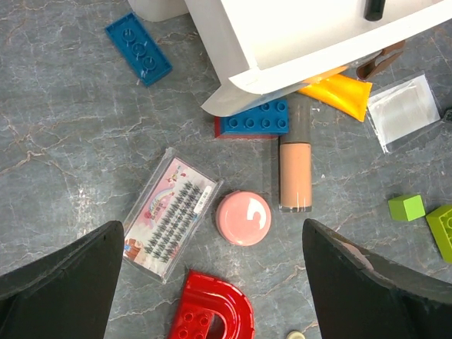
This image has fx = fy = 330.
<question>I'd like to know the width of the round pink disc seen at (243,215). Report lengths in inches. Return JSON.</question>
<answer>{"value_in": 2.2}</answer>
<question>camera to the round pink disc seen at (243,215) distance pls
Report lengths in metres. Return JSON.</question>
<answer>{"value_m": 0.330}</answer>
